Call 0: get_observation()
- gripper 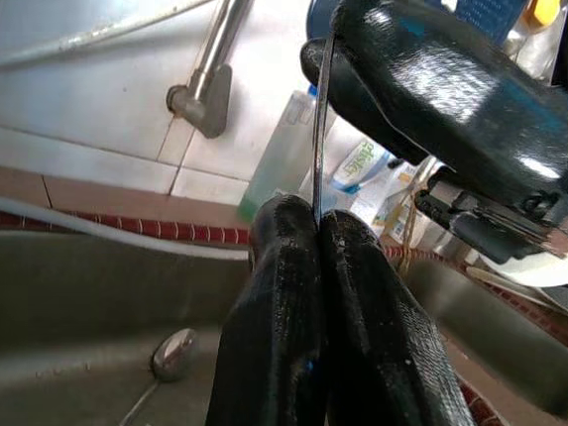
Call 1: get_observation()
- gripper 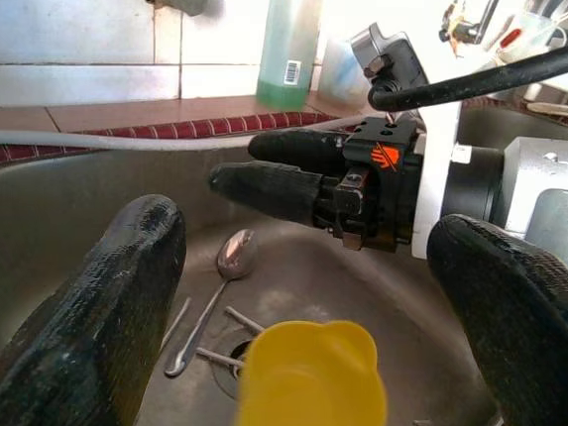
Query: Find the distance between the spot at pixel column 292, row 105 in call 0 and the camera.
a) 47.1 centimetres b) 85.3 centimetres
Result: a) 47.1 centimetres
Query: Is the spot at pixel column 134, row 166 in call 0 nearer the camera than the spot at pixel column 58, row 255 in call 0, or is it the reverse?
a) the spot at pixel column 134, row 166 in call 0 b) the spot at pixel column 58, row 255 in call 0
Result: b) the spot at pixel column 58, row 255 in call 0
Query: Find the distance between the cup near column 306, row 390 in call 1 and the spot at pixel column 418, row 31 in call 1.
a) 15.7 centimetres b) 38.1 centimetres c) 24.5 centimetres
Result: c) 24.5 centimetres
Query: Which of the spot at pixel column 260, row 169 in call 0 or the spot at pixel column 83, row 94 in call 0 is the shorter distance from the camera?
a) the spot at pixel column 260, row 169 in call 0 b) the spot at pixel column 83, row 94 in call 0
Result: b) the spot at pixel column 83, row 94 in call 0
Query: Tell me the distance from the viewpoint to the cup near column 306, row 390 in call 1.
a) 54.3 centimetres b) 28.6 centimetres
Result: b) 28.6 centimetres
